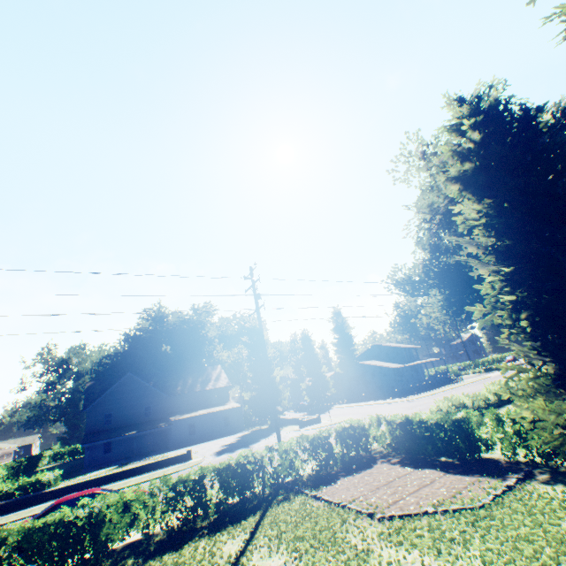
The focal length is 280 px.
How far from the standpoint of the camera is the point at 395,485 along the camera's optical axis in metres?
10.7

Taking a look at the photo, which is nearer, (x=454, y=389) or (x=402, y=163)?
(x=402, y=163)

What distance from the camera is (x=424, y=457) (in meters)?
13.2

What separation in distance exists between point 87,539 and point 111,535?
126cm

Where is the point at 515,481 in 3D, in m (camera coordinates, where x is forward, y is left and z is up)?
(8.91, -7.31, -6.25)

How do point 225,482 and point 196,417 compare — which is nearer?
point 225,482

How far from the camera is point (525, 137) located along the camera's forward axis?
27.1 feet

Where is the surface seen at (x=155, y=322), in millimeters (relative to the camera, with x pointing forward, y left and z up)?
(63406, 28632, -8817)

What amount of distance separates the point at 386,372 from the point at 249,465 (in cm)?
4376

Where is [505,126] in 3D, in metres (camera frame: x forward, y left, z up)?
(8.20, -6.45, 4.55)

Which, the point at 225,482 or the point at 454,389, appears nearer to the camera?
the point at 225,482

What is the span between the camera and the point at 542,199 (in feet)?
23.6

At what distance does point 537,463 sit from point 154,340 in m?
62.2

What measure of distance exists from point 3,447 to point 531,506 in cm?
10183

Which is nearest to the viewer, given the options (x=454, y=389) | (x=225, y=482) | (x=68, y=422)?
(x=225, y=482)

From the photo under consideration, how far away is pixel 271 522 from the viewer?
9.72m

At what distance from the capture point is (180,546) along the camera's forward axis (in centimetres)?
927

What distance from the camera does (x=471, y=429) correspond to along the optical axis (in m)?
11.2

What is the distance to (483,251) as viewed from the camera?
8.94m

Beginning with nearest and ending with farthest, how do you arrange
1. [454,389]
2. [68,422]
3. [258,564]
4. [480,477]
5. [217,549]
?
[258,564], [217,549], [480,477], [454,389], [68,422]

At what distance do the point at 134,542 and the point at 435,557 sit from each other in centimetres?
1009

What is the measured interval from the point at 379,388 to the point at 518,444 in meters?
44.2

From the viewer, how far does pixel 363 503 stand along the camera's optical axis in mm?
9734
